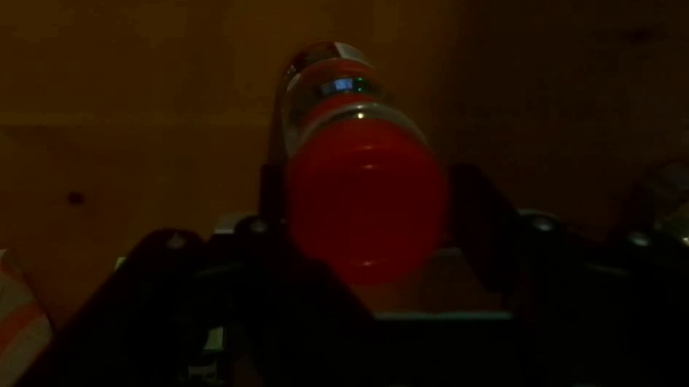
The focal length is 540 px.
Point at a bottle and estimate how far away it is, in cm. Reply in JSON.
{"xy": [367, 192], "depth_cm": 16.1}
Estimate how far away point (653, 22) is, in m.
0.291
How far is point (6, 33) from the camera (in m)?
0.288
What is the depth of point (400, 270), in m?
0.170
